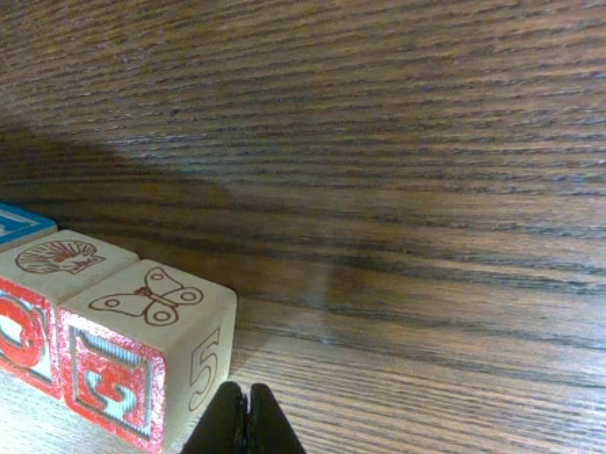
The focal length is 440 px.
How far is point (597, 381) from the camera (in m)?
0.080
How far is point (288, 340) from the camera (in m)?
0.109
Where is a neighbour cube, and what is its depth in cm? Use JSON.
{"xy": [144, 326], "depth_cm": 9.4}
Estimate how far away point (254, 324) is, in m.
0.112
